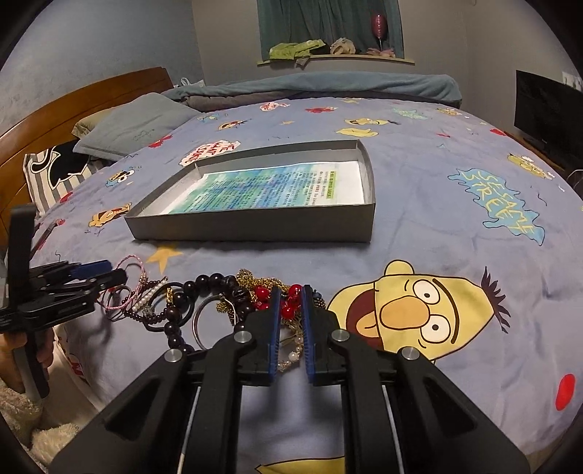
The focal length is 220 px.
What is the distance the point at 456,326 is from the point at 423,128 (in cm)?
55.1

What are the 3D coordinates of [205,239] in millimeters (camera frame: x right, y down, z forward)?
(-84, 0, 216)

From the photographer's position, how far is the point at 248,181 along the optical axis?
12.75 inches

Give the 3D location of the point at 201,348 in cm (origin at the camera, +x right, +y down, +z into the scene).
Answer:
(-6.8, 8.5, 15.1)

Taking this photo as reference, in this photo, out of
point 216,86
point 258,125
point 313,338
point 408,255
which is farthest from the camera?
point 216,86

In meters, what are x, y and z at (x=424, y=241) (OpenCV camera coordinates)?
(0.116, 0.002, 0.166)

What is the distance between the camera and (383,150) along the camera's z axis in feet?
1.143

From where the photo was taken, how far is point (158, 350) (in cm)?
15.2

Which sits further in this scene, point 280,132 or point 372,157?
point 280,132

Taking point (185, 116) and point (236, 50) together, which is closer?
point (185, 116)

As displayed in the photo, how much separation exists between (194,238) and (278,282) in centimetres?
10.8

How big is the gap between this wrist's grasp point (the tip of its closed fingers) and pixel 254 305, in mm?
41

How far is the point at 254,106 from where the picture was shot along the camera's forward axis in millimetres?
976

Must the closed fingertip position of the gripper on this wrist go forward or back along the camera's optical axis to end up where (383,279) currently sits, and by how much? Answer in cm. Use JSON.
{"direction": "forward", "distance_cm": 2.6}

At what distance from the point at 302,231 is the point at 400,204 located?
0.116m

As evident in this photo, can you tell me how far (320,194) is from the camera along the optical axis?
0.254 meters

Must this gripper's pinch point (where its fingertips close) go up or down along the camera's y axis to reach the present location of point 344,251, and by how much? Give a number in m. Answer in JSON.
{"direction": "up", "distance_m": 0.026}

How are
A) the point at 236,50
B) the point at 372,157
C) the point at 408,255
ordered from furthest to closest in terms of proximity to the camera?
the point at 236,50 > the point at 372,157 > the point at 408,255

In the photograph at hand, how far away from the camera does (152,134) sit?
0.783m

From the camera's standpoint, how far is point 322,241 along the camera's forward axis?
0.186m

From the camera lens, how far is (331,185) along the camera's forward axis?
266mm

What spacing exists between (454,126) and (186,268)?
0.767 m

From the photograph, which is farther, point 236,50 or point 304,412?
point 236,50

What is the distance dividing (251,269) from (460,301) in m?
0.171

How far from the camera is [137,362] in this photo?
14.1 cm

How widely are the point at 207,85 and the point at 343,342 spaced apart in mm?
2817

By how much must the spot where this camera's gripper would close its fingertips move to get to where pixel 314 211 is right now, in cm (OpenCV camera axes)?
(1.8, -5.7, 3.8)
